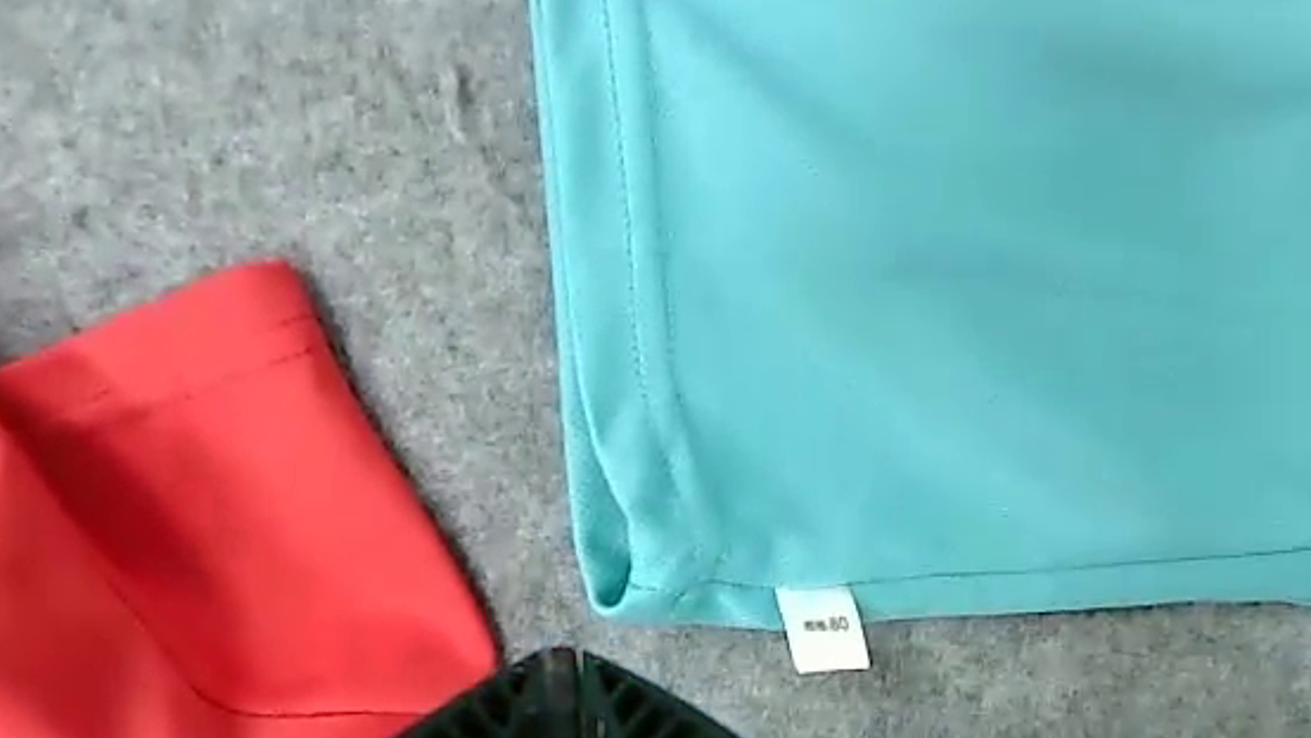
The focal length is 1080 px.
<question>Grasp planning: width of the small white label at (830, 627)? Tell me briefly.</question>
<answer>Around 15 mm across.</answer>
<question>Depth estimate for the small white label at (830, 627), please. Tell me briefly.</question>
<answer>About 214 mm.</answer>
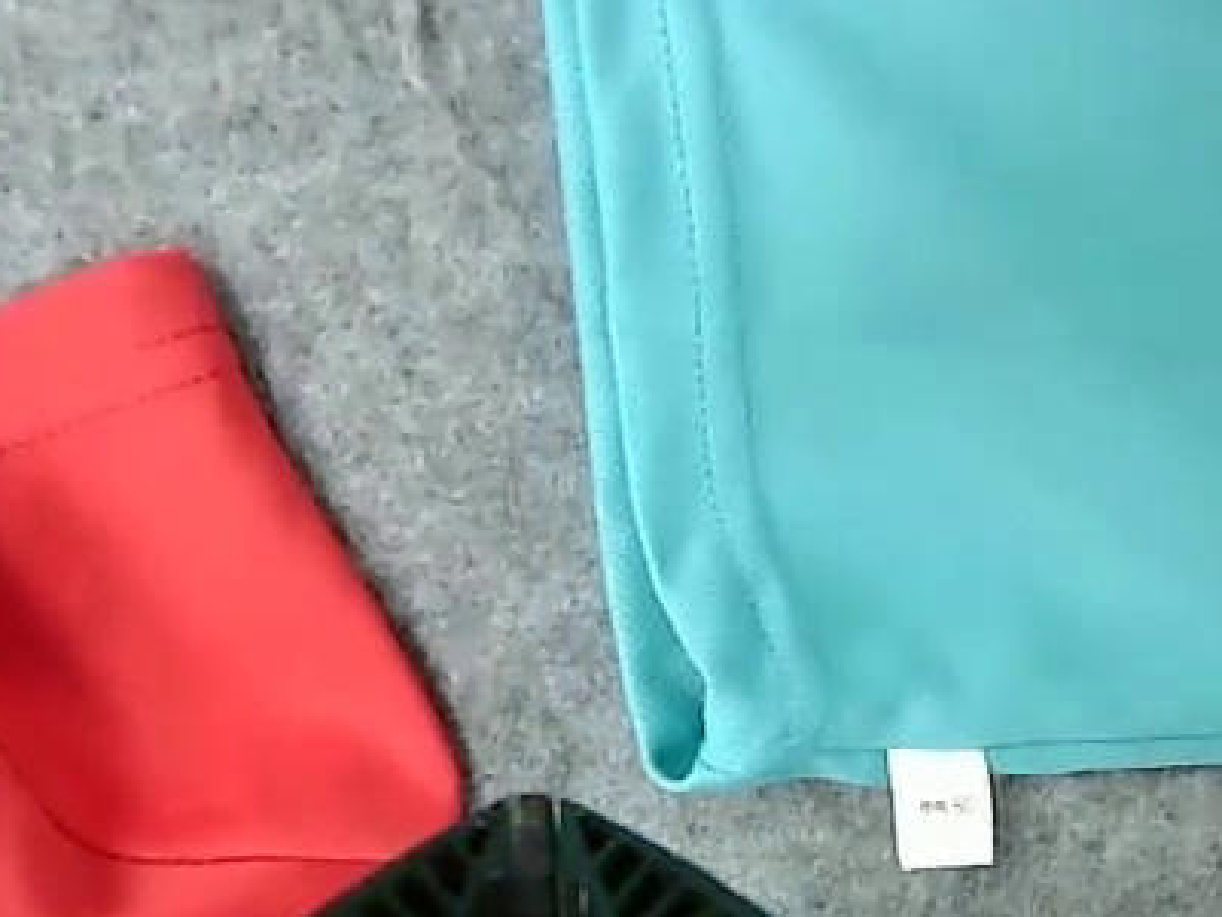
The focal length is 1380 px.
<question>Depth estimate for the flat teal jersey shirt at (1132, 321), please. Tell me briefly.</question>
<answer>About 200 mm.</answer>
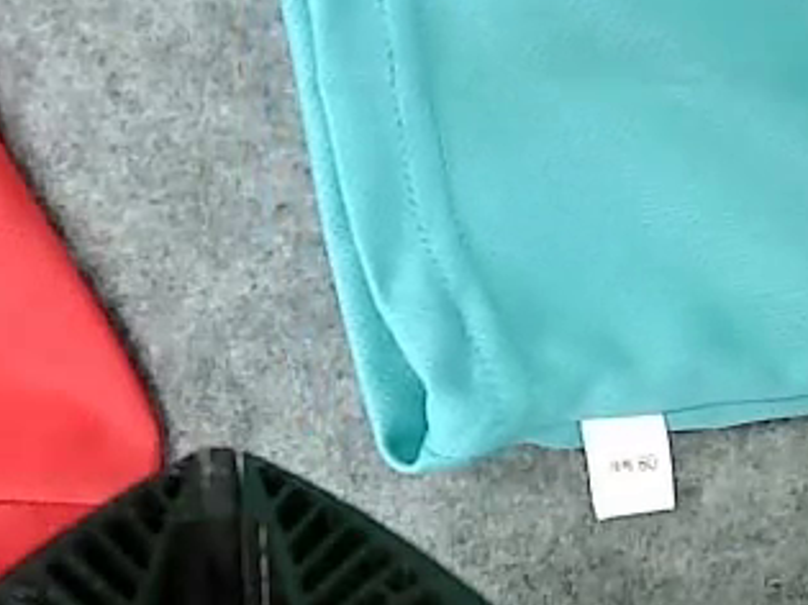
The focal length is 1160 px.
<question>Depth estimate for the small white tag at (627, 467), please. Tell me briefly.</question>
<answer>About 212 mm.</answer>
